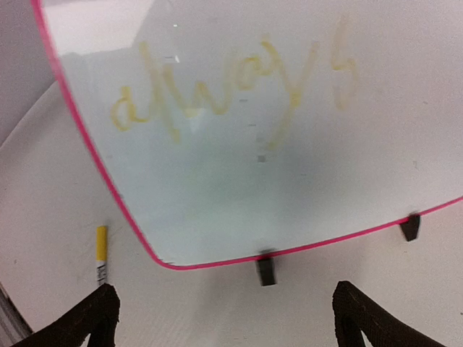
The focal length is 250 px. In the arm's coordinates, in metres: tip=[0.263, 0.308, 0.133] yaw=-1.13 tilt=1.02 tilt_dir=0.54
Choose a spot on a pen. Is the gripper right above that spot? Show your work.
Pen: at (101, 253)
Where the gripper would land: (252, 305)
Error right in the picture ≈ -0.174 m
Error up in the picture ≈ 0.052 m
Picture right, in the arm's axes = (cos(yaw), sin(yaw)) = (cos(-1.13), sin(-1.13)) = (0.427, -0.904)
Picture up, in the arm's axes = (-sin(yaw), cos(yaw)) = (0.904, 0.427)
Move = error right · picture right + error up · picture up = -0.174 · (0.427, -0.904) + 0.052 · (0.904, 0.427) = (-0.027, 0.179) m
Goal = tip + move = (0.263, 0.308) + (-0.027, 0.179) = (0.236, 0.487) m
Distance to move = √((-0.027)² + 0.179²) = 0.181 m
Lined up (within 0.02 m)? 0.181 ≥ 0.02, so no
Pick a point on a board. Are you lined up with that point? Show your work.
Board: at (253, 188)
Where the gripper would land: (252, 305)
Error right in the picture ≈ 0.010 m
Error up in the picture ≈ 0.076 m
Picture right, in the arm's axes = (cos(yaw), sin(yaw)) = (cos(-1.13), sin(-1.13)) = (0.427, -0.904)
Picture up, in the arm's axes = (-sin(yaw), cos(yaw)) = (0.904, 0.427)
Move = error right · picture right + error up · picture up = 0.010 · (0.427, -0.904) + 0.076 · (0.904, 0.427) = (0.073, 0.023) m
Goal = tip + move = (0.263, 0.308) + (0.073, 0.023) = (0.336, 0.331) m
Distance to move = √(0.073² + 0.023²) = 0.077 m
Lined up (within 0.02 m)? 0.077 ≥ 0.02, so no
